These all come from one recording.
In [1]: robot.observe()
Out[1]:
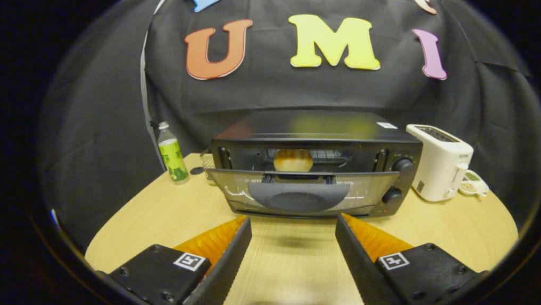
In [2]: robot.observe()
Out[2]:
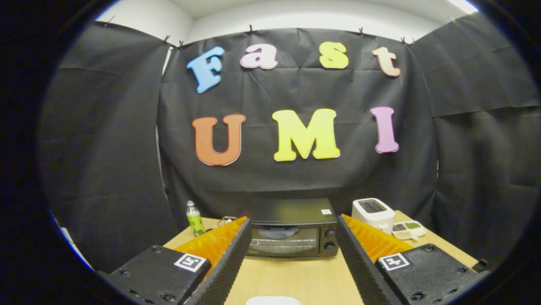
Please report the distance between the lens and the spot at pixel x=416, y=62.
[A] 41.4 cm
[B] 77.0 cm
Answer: B
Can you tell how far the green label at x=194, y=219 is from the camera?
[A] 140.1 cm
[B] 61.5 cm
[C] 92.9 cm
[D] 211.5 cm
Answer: B
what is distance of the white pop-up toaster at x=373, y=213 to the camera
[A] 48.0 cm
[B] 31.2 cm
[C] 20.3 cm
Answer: A
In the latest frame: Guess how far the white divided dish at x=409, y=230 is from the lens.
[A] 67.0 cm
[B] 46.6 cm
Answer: B
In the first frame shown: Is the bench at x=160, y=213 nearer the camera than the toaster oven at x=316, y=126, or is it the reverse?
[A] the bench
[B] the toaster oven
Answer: B
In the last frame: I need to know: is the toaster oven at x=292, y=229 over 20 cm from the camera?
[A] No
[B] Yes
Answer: B
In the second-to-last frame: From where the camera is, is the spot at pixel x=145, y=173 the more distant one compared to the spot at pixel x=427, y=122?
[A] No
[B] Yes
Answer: B
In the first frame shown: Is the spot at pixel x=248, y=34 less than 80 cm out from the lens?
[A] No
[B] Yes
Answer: B
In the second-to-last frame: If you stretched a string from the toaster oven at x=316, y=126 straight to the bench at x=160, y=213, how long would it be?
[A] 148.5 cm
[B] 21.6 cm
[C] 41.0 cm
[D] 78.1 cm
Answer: C
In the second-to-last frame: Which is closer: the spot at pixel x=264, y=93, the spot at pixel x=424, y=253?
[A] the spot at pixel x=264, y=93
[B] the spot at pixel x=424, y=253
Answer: B
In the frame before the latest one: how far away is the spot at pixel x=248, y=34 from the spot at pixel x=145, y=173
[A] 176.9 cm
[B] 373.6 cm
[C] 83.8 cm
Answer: C
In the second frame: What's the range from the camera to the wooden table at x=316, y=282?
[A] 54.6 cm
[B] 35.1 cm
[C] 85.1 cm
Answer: B
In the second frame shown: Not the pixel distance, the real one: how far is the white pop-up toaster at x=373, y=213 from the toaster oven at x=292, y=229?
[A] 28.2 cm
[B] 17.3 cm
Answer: A
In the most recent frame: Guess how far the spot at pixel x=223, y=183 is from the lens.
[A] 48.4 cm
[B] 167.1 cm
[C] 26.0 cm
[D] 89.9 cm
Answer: D
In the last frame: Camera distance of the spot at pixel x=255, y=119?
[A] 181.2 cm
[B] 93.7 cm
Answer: B
